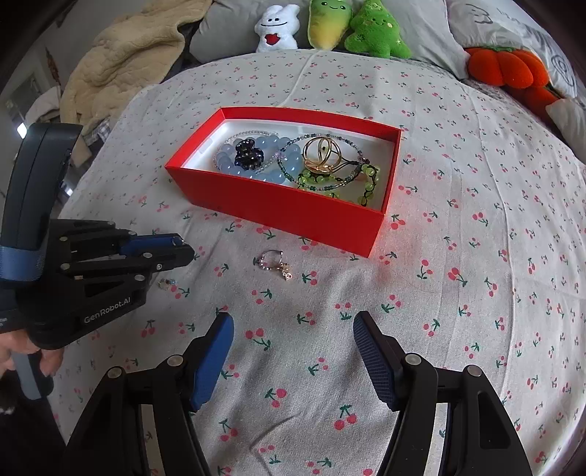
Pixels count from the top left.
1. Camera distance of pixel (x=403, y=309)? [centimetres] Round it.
14 cm
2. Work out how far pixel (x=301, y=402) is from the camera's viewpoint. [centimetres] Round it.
12 cm
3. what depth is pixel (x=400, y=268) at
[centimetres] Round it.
15 cm
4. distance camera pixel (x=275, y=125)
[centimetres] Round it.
18 cm
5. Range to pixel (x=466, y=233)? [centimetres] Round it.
16 cm
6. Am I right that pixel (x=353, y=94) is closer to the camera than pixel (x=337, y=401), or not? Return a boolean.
false
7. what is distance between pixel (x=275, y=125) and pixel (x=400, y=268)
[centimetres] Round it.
16 cm
